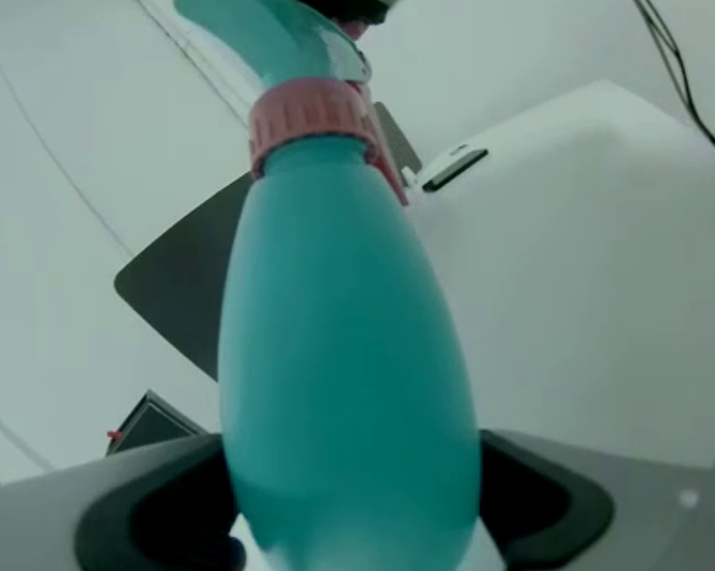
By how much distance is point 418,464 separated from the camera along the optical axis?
0.204 feet

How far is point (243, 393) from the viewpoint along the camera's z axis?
0.07 m

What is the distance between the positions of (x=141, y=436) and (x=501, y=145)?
807mm

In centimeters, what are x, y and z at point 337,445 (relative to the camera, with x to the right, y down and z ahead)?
(-0.5, 4.0, 6.1)

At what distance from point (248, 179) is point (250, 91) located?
0.44 metres

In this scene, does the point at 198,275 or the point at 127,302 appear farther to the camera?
the point at 198,275

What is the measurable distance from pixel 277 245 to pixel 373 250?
2.8 cm

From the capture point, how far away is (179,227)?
0.34 metres

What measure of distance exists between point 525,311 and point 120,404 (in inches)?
26.97

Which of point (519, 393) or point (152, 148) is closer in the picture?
point (519, 393)

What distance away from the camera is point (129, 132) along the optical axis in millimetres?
494

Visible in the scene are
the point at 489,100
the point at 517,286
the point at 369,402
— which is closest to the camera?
the point at 369,402

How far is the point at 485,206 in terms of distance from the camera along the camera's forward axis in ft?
1.22

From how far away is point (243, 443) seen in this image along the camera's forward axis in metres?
0.07

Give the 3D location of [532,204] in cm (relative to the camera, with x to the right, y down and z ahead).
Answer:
(21.8, -10.3, 29.9)

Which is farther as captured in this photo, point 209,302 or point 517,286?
point 209,302

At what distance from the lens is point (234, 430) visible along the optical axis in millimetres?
69

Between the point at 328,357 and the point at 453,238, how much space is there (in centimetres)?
33.3

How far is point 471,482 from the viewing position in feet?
0.23

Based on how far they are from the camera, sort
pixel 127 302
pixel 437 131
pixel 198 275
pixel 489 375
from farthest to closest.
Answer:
pixel 437 131, pixel 198 275, pixel 127 302, pixel 489 375

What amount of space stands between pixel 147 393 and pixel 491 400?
37.5 centimetres

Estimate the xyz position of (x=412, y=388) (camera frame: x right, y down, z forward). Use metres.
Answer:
(0.015, 0.027, 0.067)

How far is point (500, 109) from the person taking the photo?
2.260 ft
